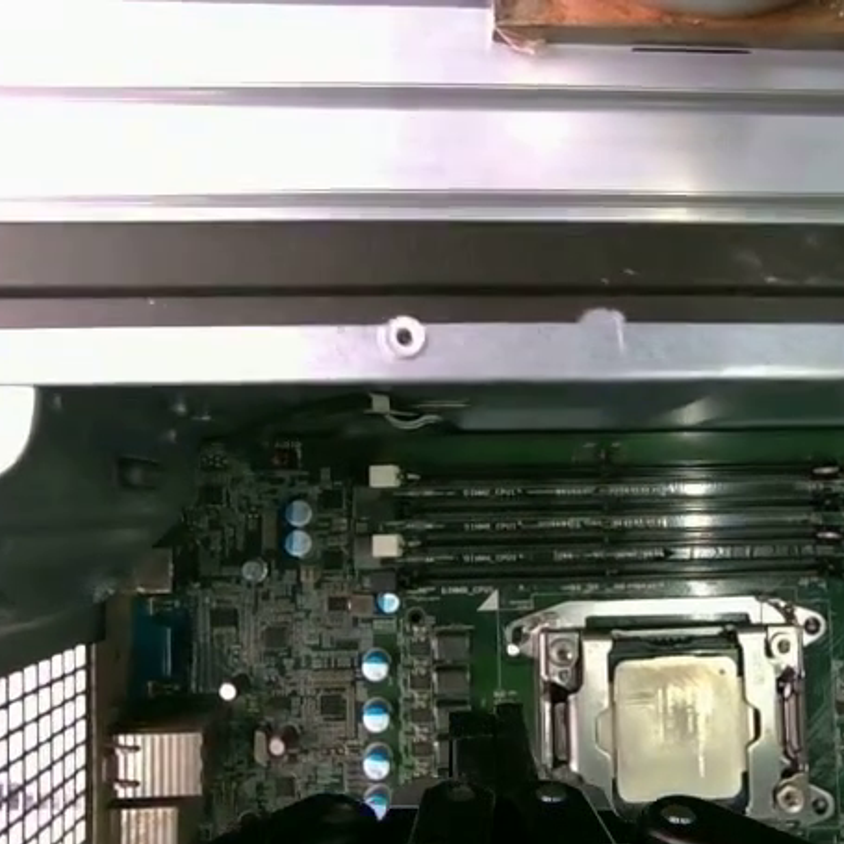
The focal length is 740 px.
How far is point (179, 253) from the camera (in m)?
0.082
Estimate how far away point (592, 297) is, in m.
0.085
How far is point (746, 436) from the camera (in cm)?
23.6
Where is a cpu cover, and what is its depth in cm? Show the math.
Pixel: (574, 715)
Endpoints: (536, 717), (803, 711)
Span in pixels = √((803 - 536)² + (717 - 711)²) = 267 px
True span ≈ 8.3 cm
Distance = focal length × true span / span in pixels = 740 × 8.3 / 267 = 23.0 cm
